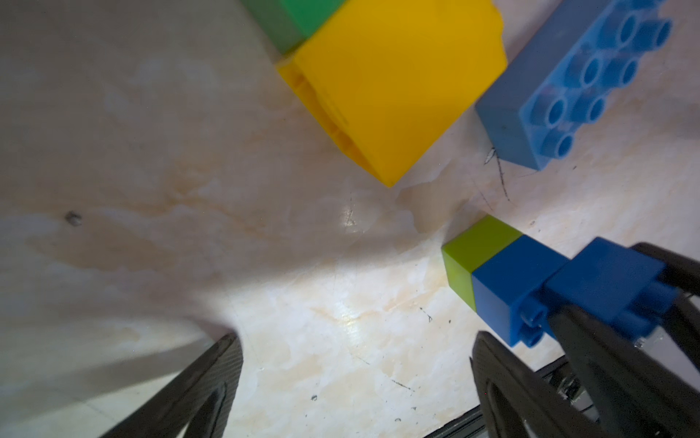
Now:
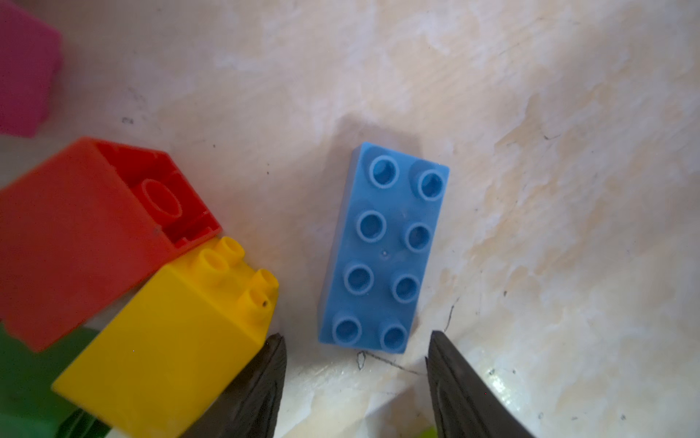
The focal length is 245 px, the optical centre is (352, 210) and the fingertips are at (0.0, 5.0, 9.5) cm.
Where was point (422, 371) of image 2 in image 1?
[511, 196]
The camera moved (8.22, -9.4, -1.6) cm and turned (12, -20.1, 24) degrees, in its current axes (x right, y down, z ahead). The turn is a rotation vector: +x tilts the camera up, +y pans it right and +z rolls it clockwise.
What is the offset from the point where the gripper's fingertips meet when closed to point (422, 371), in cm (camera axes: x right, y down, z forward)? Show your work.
Match in image 1: (511, 196)
Lens distortion: small
With the camera's turn undone = (511, 196) rotated by (-12, 20.1, -24) degrees = (650, 143)
Shift in x = 650 − 422 = 228 px
Pixels from centre = 650 − 352 = 298 px
Depth = (focal length × move right − pixels from centre × move ahead) ÷ shift = (245 × 8.22 − 298 × (-1.6)) ÷ 228 = (2013.9 − (-476.8)) ÷ 228 = 2490.7 ÷ 228 = 10.9 cm
Right of the camera ≈ 3.1 cm
Down from the camera ≈ 6.7 cm
From the fingertips = (right, down, depth) − fingertips = (3.1, 6.7, 10.9) − (0.0, 5.0, 9.5) = (3.1, 1.7, 1.4) cm
Between the fingers? no
